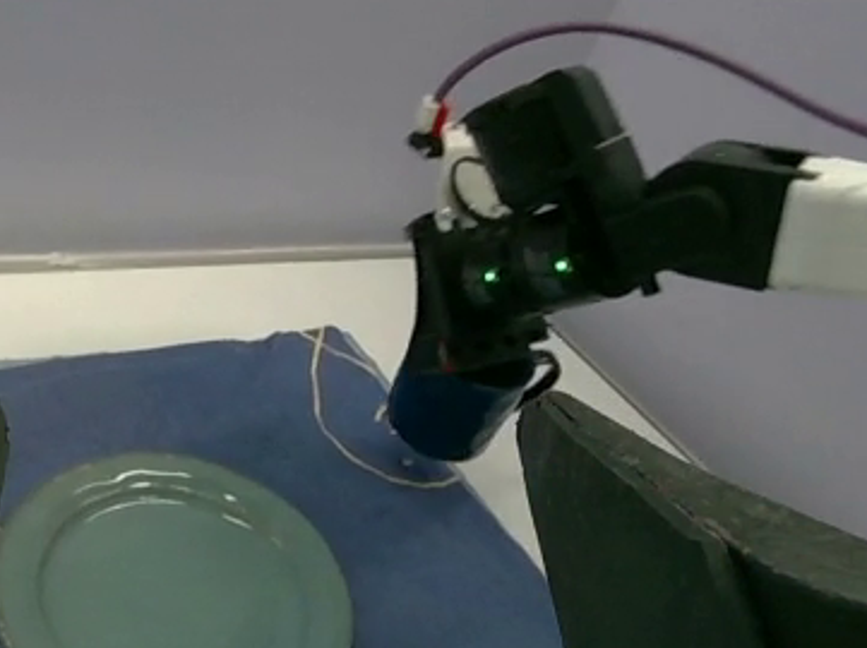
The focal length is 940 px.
What is the current distance between the fingertips and the plate seen at <174, 608>? Approximately 444 mm
